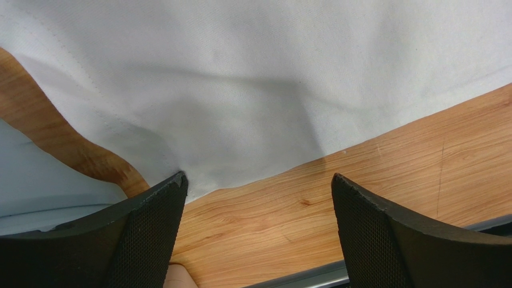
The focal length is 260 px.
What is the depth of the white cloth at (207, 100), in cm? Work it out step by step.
True span ≈ 20.3 cm
Edge pixels: (51, 100), (463, 100)
Span in the image = 463 - 51 = 412 px
Distance from the camera = focal length * true span / span in the image = 260 * 20.3 / 412 = 12.8 cm
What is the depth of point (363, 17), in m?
0.107
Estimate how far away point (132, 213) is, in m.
0.088
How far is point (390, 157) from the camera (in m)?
0.155
